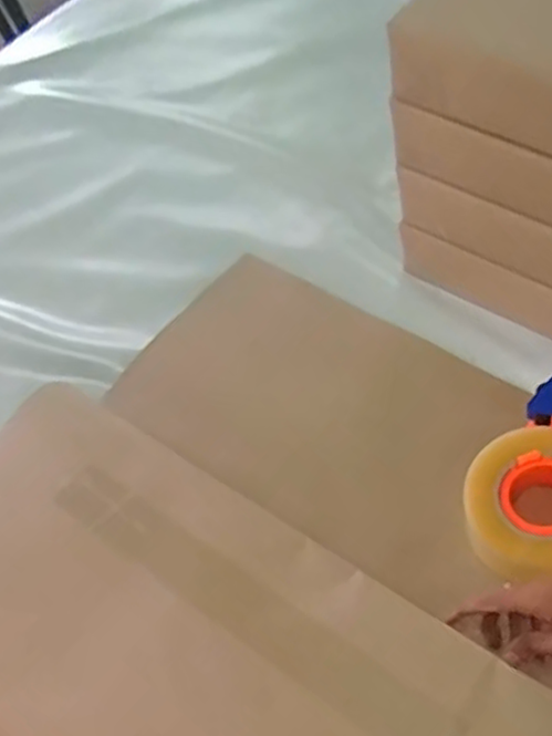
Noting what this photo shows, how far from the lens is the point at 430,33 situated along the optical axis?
2.078 ft

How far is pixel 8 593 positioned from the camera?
0.634 metres

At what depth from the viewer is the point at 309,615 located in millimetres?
551

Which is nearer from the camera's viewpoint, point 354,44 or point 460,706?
point 460,706

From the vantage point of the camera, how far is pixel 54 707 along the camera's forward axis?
55.8 cm

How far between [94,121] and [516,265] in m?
0.607

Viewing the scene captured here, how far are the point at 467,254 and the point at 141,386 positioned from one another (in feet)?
1.135

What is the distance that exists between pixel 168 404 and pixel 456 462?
0.929ft

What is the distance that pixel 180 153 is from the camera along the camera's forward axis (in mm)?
1023

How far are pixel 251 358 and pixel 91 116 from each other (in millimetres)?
507

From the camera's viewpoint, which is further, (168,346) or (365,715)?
(168,346)

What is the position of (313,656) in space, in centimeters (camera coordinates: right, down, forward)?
(2.8, 22.0, 53.1)

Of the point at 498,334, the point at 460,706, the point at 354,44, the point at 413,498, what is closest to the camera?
the point at 460,706

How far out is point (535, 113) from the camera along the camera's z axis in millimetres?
605

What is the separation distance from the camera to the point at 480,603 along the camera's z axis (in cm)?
53.3

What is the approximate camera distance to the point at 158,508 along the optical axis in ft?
2.106

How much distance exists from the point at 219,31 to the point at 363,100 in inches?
10.80

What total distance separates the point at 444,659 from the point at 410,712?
0.047 metres

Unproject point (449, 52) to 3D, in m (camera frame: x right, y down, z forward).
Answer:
(0.141, -0.233, 0.631)

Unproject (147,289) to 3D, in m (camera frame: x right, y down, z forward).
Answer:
(-0.133, -0.073, 0.895)

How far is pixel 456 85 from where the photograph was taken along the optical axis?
646 mm

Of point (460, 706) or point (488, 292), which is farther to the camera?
point (488, 292)

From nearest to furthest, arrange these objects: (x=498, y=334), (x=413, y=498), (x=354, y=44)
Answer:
1. (x=413, y=498)
2. (x=498, y=334)
3. (x=354, y=44)
